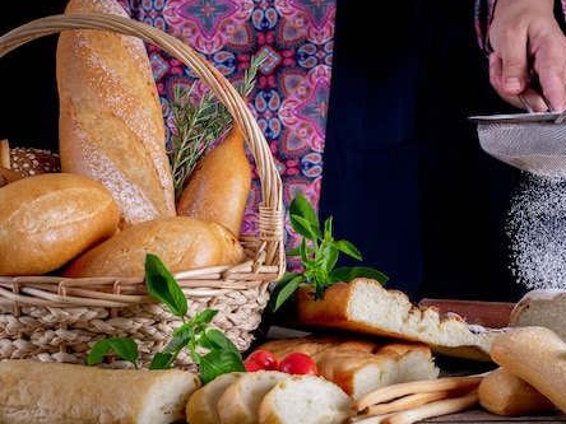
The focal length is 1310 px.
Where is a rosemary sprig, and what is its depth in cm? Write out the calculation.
Position in the image: (200, 125)
Endpoints: (175, 197), (264, 52)
Apparent span = √((264 - 175)² + (197 - 52)²) = 170 px
Actual span ≈ 17.6 cm
Distance from the camera = focal length × actual span / apparent span = 1310 × 17.6 / 170 = 135.6 cm
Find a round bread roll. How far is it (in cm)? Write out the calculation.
Position in the image: (163, 245)
Endpoints: (66, 268), (237, 238)
Apparent span = √((237 - 66)² + (268 - 238)²) = 174 px
Actual span ≈ 14.5 cm
Distance from the camera = focal length × actual span / apparent span = 1310 × 14.5 / 174 = 109.2 cm
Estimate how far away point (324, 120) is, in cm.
171.7
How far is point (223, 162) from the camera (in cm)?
127.1
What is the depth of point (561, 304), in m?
1.29
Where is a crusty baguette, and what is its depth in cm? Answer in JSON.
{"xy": [112, 115], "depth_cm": 128.0}
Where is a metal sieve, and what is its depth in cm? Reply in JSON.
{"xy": [560, 139], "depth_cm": 141.2}
